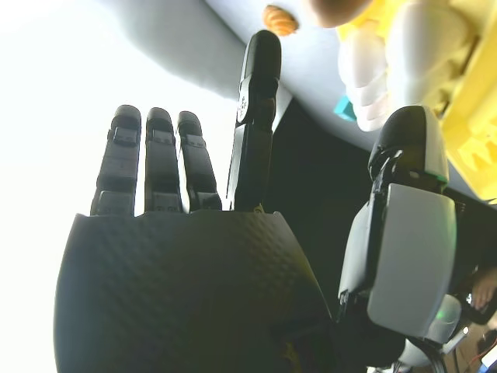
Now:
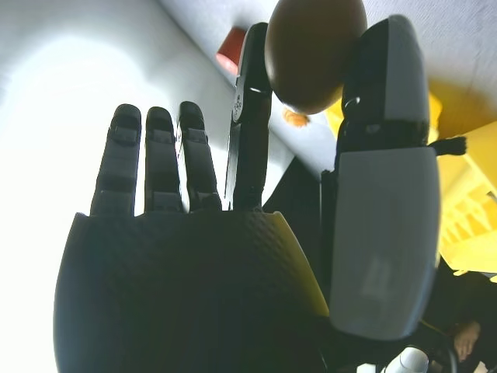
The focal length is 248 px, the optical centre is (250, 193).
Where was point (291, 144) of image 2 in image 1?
[285, 78]
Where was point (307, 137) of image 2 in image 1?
[302, 58]
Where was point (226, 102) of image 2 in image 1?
[198, 23]
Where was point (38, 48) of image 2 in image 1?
out of view
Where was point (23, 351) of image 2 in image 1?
[6, 322]
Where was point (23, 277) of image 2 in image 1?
out of view
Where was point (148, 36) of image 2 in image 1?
out of view
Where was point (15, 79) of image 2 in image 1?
out of view
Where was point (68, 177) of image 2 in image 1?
[10, 122]
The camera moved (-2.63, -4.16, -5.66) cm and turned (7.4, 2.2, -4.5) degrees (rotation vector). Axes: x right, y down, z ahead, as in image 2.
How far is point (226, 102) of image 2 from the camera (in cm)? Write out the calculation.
In image 1: (198, 23)
Lens distortion: too large to triangulate
Estimated depth ~ 41.3 cm
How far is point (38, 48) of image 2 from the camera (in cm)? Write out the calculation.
In image 1: out of view, so can't triangulate
Estimated depth ~ 23.2 cm
